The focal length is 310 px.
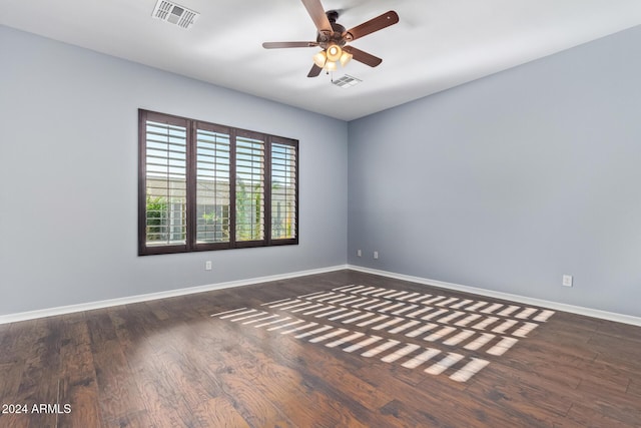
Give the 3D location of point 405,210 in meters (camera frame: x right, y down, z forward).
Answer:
(1.41, -0.05, 5.14)

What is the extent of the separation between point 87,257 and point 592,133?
5689 millimetres

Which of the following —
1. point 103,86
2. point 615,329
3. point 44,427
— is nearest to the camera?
point 44,427

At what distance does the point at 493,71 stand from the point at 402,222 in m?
2.46

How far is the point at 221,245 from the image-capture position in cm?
448

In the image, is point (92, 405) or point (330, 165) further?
point (330, 165)

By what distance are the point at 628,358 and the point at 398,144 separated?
3827 millimetres

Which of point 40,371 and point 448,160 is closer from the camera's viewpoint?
point 40,371

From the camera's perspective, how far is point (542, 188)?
3.65m

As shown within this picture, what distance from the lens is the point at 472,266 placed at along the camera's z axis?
4.27m

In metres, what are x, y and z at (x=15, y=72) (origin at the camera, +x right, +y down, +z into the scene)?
(-3.07, -1.42, 3.11)

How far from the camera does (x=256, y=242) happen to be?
16.0ft

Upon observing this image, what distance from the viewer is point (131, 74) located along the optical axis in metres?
3.75

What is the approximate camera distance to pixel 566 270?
347 centimetres

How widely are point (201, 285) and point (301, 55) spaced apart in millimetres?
3255

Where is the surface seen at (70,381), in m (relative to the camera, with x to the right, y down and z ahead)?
(-1.60, 1.07, 1.98)

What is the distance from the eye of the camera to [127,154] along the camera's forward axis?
12.2 feet

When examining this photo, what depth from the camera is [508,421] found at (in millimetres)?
1611

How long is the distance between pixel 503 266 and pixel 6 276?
553cm

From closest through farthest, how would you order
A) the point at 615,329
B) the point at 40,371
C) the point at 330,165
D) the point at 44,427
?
the point at 44,427 < the point at 40,371 < the point at 615,329 < the point at 330,165

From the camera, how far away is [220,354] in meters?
2.38

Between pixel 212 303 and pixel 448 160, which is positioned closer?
pixel 212 303

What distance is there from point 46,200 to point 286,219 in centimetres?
310
